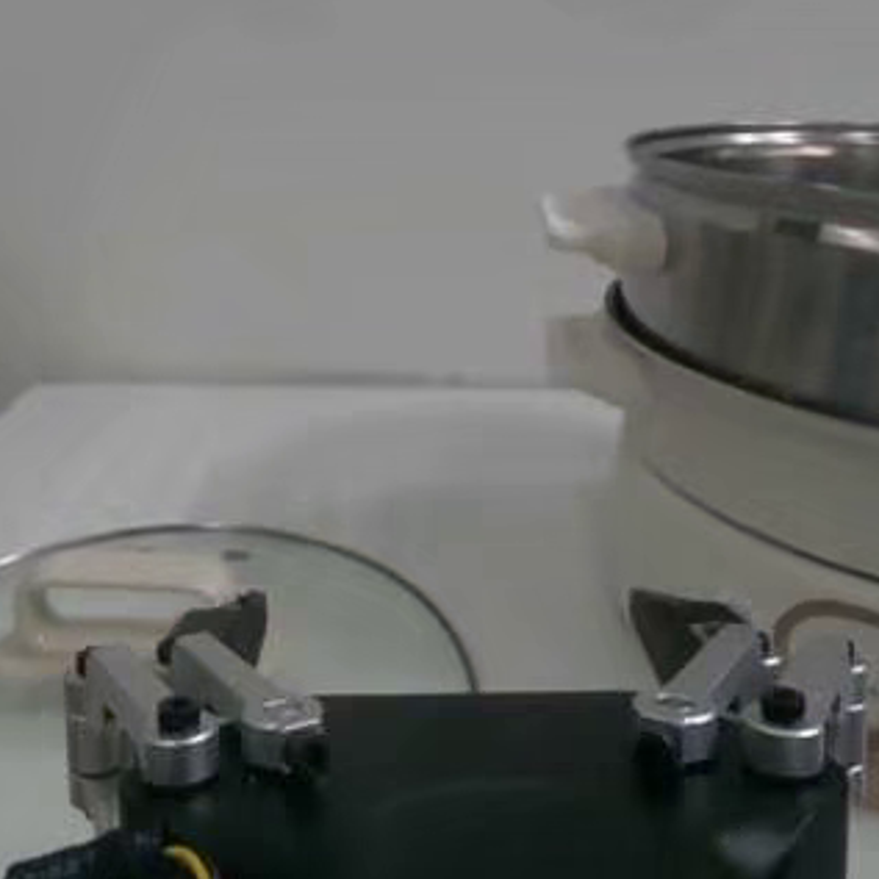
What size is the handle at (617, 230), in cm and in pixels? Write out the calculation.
True size ≈ 4.6 cm
Edge pixels: (547, 230), (664, 230)
Size in the image = 664 − 547 = 117 px
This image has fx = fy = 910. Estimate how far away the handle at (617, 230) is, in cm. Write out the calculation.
Distance = focal length × true size ÷ size in the image = 910 × 4.6 ÷ 117 = 35.8 cm
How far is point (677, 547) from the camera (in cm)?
37.5
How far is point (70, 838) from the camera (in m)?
0.321
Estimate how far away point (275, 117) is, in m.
0.662
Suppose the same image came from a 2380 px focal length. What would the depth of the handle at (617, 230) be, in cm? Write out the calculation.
Distance = focal length × true size ÷ size in the image = 2380 × 4.6 ÷ 117 = 93.6 cm
